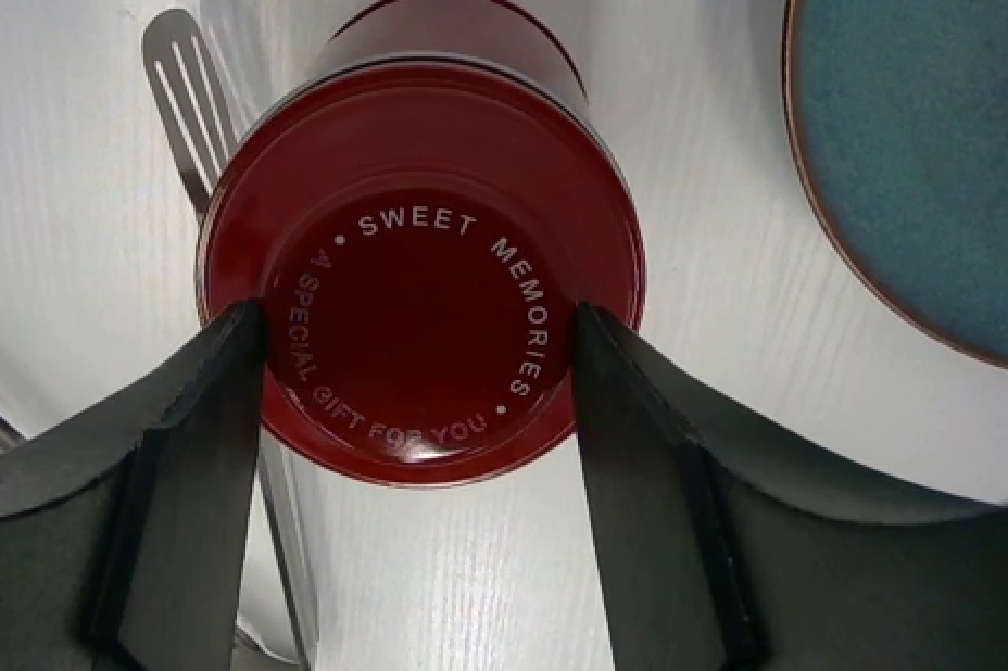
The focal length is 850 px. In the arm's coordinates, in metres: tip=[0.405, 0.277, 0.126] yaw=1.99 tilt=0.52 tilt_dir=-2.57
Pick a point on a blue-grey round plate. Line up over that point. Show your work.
Blue-grey round plate: pixel (950, 35)
Spot straight below the gripper: (420, 324)
Gap right in the image: about 0.132 m
Gap up in the image: about 0.035 m
Image right, in the arm's axes = (cos(yaw), sin(yaw)) = (cos(1.99), sin(1.99)) = (-0.407, 0.913)
Image up, in the arm's axes = (-sin(yaw), cos(yaw)) = (-0.913, -0.407)
Move = gap right * image right + gap up * image up = 0.132 * (-0.407, 0.913) + 0.035 * (-0.913, -0.407) = (-0.086, 0.106) m
Goal = tip + move = (0.405, 0.277) + (-0.086, 0.106) = (0.319, 0.383) m
Distance to move = sqrt((-0.086)^2 + 0.106^2) = 0.136 m
Lined up before the move (within 0.02 m)? 0.136 >= 0.02, so no
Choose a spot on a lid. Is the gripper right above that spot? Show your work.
Lid: pixel (418, 213)
Spot straight below the gripper: (420, 324)
Gap right in the image: about 0.001 m
Gap up in the image: about 0.025 m
Image right, in the arm's axes = (cos(yaw), sin(yaw)) = (cos(1.99), sin(1.99)) = (-0.407, 0.913)
Image up, in the arm's axes = (-sin(yaw), cos(yaw)) = (-0.913, -0.407)
Move = gap right * image right + gap up * image up = 0.001 * (-0.407, 0.913) + 0.025 * (-0.913, -0.407) = (-0.023, -0.009) m
Goal = tip + move = (0.405, 0.277) + (-0.023, -0.009) = (0.382, 0.268) m
Distance to move = sqrt((-0.023)^2 + (-0.009)^2) = 0.025 m
Lined up (within 0.02 m)? 0.025 >= 0.02, so no
